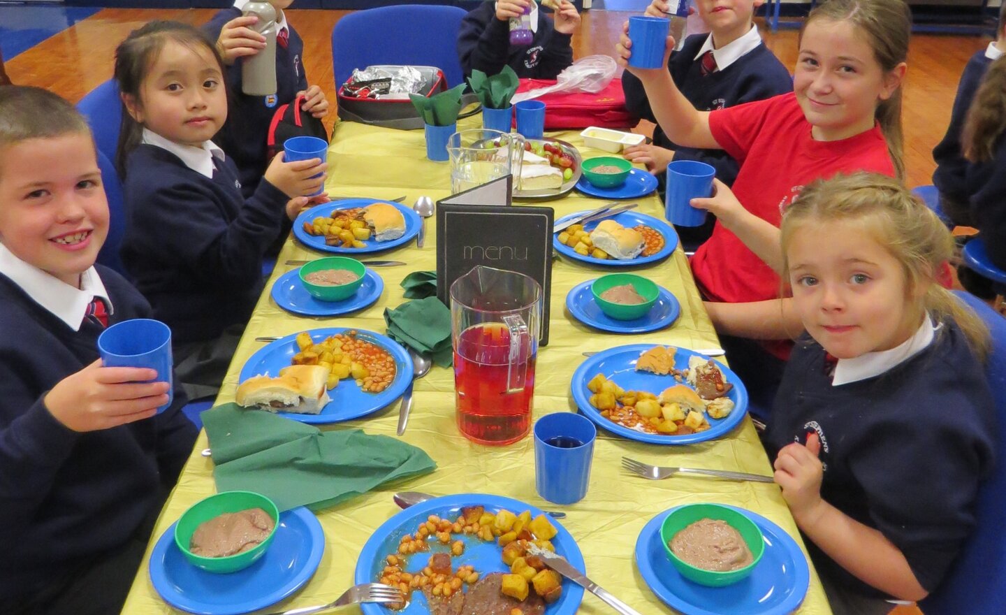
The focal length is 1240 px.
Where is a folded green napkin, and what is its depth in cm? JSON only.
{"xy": [303, 458], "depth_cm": 147.4}
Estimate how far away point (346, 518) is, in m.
1.418
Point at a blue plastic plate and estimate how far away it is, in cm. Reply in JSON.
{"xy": [347, 388], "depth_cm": 163.5}
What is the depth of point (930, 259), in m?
1.519
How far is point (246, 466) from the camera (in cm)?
146.6
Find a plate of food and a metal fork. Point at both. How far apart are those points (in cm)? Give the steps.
Plate of food: at (659, 395), depth ≈ 162.7 cm
Metal fork: at (686, 471), depth ≈ 149.0 cm
Offset across the image ≈ 8.4 cm
Depth offset = 162.7 − 149.0 = 13.7 cm
Distance = √(offset across the image² + depth offset²) = √(8.4² + 13.7²) = 16.1 cm
